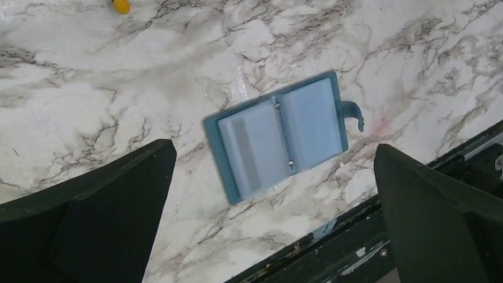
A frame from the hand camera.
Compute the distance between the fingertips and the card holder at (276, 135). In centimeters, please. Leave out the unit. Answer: 21.9
